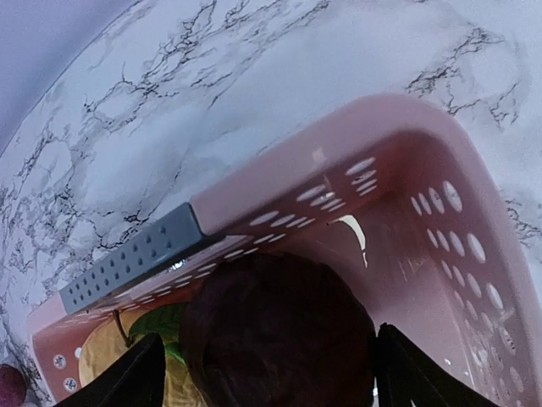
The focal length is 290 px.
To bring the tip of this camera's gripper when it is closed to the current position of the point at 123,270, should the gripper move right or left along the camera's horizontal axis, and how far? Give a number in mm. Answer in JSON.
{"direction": "left", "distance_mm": 45}

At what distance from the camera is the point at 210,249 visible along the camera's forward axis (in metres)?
0.086

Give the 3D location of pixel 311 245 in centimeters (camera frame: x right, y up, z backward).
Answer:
(2.4, -2.2, -14.4)

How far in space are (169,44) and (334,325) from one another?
0.207m

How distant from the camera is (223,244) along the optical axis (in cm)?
8.8

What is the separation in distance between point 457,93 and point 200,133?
149 mm

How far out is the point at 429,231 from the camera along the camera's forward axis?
10.5 cm

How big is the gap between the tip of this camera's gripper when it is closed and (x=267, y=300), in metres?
0.018

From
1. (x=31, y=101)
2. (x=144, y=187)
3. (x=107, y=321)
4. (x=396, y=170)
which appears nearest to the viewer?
(x=396, y=170)

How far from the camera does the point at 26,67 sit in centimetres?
23.5

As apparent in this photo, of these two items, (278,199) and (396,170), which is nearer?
(278,199)

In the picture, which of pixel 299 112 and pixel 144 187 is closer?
pixel 299 112

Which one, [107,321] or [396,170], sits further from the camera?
[107,321]

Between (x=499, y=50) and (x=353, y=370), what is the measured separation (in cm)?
17.5

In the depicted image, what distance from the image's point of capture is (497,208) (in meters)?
0.048

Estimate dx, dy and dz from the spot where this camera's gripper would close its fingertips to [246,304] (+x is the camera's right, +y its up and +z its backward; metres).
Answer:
(-0.007, 0.017, -0.002)

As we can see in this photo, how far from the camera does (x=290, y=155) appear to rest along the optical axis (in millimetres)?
66

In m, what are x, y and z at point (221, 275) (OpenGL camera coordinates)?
(-0.016, -0.028, -0.106)

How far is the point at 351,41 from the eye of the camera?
14.2 cm

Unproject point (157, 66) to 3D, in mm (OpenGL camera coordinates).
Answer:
(-78, 99, -190)

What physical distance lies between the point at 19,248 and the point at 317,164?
373 mm

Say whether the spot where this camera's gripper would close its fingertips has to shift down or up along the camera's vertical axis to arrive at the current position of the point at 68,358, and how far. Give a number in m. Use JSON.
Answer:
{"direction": "down", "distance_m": 0.039}

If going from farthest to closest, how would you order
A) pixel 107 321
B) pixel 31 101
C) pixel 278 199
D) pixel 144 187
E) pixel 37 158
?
pixel 31 101, pixel 37 158, pixel 144 187, pixel 107 321, pixel 278 199

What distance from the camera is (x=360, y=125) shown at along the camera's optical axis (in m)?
0.061

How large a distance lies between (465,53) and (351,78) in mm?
69

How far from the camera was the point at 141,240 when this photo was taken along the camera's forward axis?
0.078 metres

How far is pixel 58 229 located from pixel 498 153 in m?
0.337
